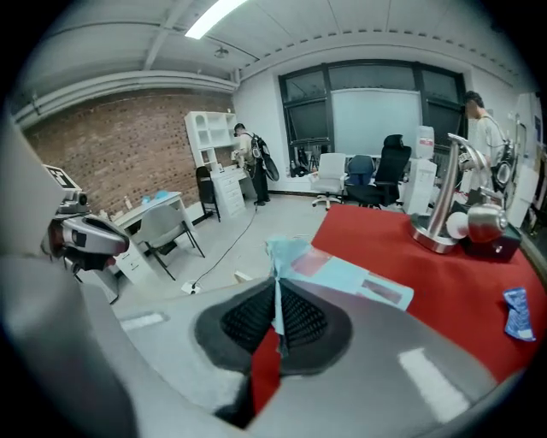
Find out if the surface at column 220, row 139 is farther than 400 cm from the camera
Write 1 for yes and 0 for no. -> 0
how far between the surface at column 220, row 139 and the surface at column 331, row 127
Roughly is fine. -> The real-world distance between the surface at column 220, row 139 and the surface at column 331, row 127 is approximately 210 cm.
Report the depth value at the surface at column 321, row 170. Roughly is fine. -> The camera sees the surface at column 321, row 170 at a depth of 212 cm.
